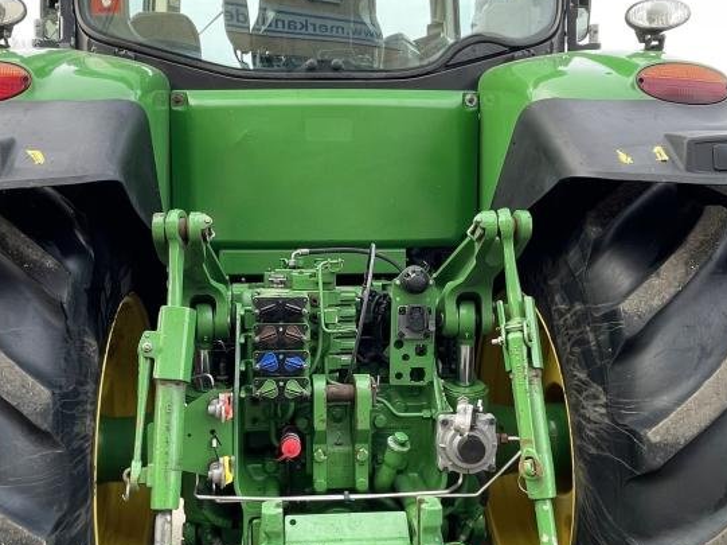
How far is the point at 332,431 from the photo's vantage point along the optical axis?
1.89 m

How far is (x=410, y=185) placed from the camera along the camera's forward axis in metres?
2.21

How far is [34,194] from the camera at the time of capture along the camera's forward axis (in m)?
1.70

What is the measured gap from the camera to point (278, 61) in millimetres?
2351

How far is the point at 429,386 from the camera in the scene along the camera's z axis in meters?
1.92

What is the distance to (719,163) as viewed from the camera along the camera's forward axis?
1.66 meters

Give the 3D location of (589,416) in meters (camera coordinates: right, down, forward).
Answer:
(0.43, 0.27, 1.73)

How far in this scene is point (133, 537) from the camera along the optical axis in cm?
246

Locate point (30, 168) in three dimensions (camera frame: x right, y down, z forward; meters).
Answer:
(-0.58, -0.18, 1.55)

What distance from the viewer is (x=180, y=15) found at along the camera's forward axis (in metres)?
2.37

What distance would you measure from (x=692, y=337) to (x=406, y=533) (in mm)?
626

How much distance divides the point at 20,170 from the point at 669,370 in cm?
119

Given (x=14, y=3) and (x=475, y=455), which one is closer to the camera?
(x=475, y=455)

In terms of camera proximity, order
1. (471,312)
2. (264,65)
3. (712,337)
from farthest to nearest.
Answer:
(264,65), (471,312), (712,337)

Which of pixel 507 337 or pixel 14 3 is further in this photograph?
pixel 14 3

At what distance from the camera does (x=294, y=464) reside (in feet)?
6.57

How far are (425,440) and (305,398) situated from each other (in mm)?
272

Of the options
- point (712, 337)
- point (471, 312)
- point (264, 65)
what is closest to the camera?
point (712, 337)

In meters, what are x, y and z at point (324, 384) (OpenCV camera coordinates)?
(-0.08, 0.23, 1.85)

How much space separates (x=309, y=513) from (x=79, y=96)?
946 millimetres

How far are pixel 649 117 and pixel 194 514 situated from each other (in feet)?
4.20

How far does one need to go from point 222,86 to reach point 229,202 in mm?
317
